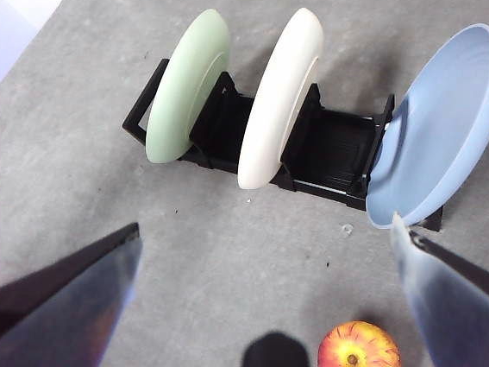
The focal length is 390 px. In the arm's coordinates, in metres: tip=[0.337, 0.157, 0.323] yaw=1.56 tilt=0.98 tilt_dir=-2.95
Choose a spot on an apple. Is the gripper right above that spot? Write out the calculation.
Apple: pixel (357, 344)
Going straight down, the gripper lands at: (349, 341)
Gap right in the image ≈ 0.006 m
Gap up in the image ≈ -0.004 m
Image right, in the arm's axes = (cos(yaw), sin(yaw)) = (cos(1.56), sin(1.56)) = (0.011, 1.000)
Image up, in the arm's axes = (-sin(yaw), cos(yaw)) = (-1.000, 0.011)
Move = gap right × image right + gap up × image up = 0.006 × (0.011, 1.000) + (-0.004) × (-1.000, 0.011) = (0.004, 0.006) m
Target = tip + move = (0.337, 0.157) + (0.004, 0.006) = (0.341, 0.163) m
Distance to move = √(0.004² + 0.006²) = 0.007 m
Lined up (within 0.02 m)? 0.007 < 0.02, so yes
